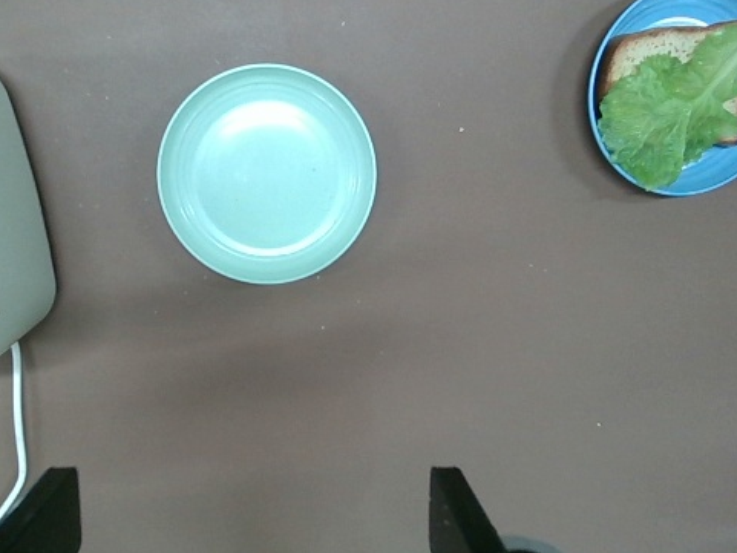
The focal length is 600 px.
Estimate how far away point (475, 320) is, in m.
0.600
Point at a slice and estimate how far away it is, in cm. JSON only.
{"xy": [628, 49], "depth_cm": 53.5}
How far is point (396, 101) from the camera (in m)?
0.554
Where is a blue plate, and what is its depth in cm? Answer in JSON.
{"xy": [690, 2], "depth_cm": 54.7}
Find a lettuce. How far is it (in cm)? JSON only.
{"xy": [665, 117], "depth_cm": 53.1}
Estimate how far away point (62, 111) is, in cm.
53.6
